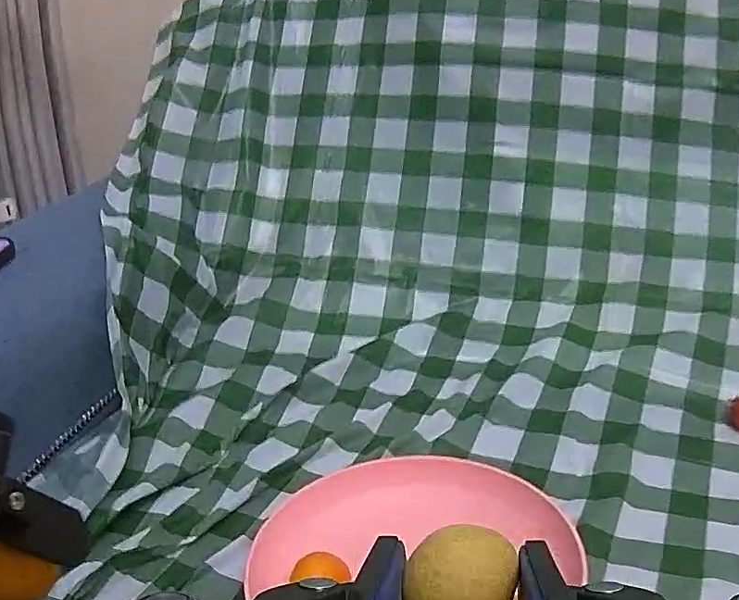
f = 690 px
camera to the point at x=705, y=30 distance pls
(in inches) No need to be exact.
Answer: I'd estimate 24 inches.
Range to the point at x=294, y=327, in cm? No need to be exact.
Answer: The depth is 66 centimeters.
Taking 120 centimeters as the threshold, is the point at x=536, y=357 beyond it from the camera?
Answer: no
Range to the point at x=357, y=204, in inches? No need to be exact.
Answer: Maybe 28 inches.
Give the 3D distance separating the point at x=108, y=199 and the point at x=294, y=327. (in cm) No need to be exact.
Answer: approx 22 centimeters
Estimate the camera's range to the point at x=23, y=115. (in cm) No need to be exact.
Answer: Approximately 100 centimeters.
